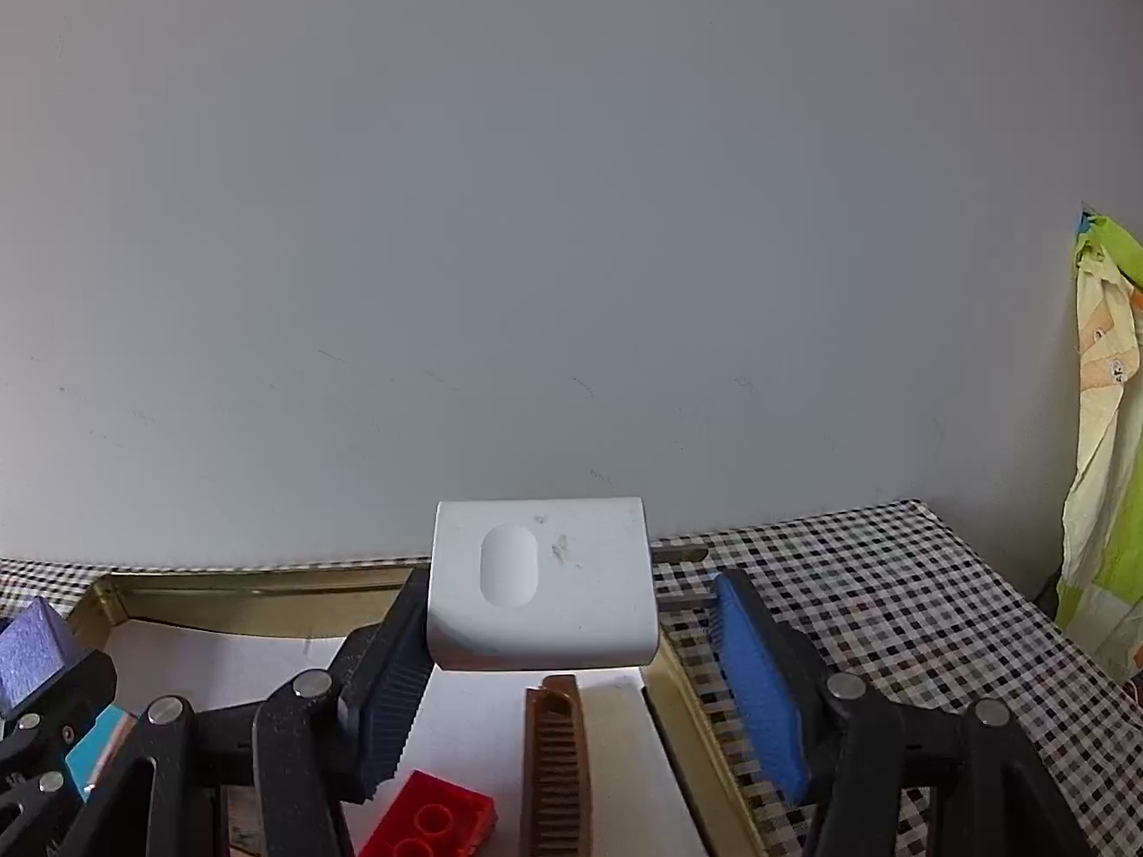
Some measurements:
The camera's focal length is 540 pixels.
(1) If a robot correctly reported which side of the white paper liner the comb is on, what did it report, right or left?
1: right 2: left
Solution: 1
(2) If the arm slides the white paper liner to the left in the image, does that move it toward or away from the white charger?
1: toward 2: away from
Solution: 2
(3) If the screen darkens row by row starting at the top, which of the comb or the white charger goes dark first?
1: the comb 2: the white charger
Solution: 2
